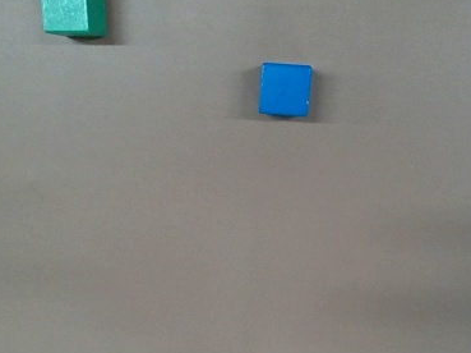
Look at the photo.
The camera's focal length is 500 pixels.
For my lab report, what is the width of the blue cube seen at (284, 82)?
4.9 cm
